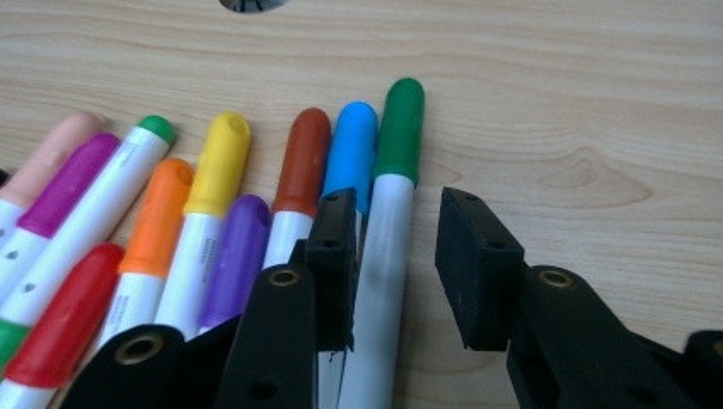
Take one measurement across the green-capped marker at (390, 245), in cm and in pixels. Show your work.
Actual span ≈ 1.3 cm
Endpoints: (366, 242), (406, 248)
Apparent span = sqrt((406 - 366)^2 + (248 - 242)^2) = 40 px
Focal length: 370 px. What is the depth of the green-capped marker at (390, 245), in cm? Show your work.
Distance from the camera = focal length * actual span / apparent span = 370 * 1.3 / 40 = 12.0 cm
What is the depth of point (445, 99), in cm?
15.8
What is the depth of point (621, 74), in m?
0.154
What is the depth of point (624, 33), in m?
0.163
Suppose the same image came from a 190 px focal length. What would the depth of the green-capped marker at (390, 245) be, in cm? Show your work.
Distance from the camera = focal length * actual span / apparent span = 190 * 1.3 / 40 = 6.2 cm
